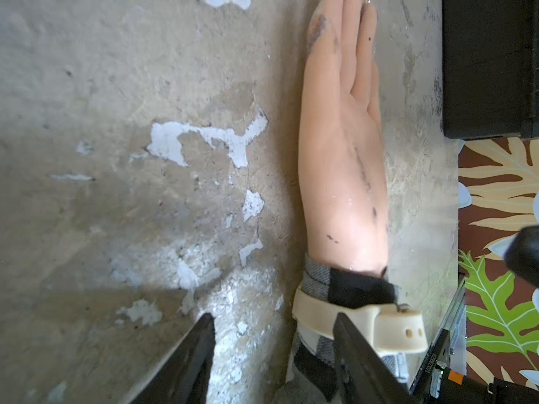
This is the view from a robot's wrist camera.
> on the wrist cam picture how far up or down is the beige strap from where the fingers aim
Down 0.2 in.
> For the beige strap, what's the left/right correction for the gripper?
Right 2.0 in.
